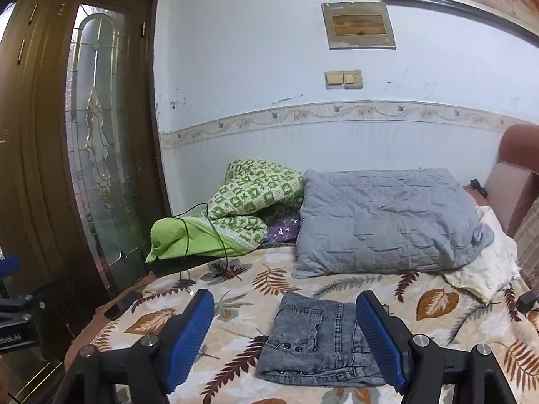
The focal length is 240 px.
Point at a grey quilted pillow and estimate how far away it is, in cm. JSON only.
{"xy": [390, 223], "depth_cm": 66.8}
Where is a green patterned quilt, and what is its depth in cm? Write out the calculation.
Pixel: (255, 203)
Edge pixels: (209, 199), (250, 251)
Size in pixels = √((250 − 209)² + (251 − 199)²) = 66 px
Physical size ≈ 24.9 cm
Depth = focal length × physical size / size in pixels = 240 × 24.9 / 66 = 90.5 cm
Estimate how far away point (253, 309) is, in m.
0.588
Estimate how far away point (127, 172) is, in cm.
100.9
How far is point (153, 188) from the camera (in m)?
1.205
